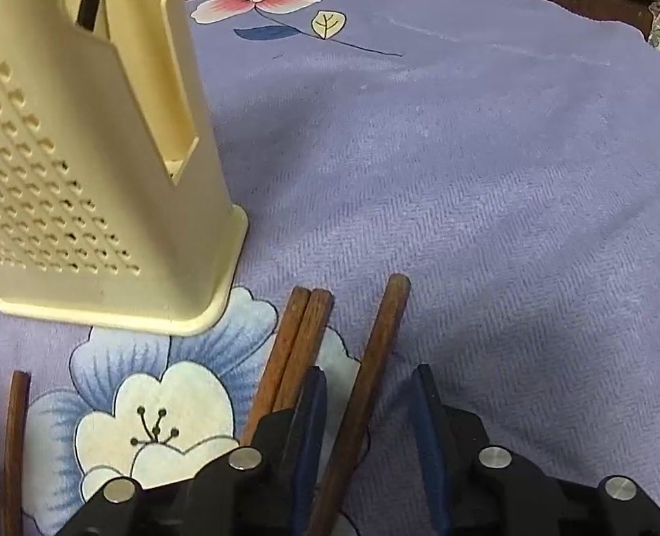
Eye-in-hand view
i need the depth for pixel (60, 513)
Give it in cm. about 10.8 cm
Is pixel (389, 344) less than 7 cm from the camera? no
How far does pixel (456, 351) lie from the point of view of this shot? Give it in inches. about 5.0 in
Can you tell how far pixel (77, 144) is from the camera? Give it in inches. about 3.1 in
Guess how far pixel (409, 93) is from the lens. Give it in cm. about 21.7 cm
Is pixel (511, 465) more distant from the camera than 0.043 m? yes
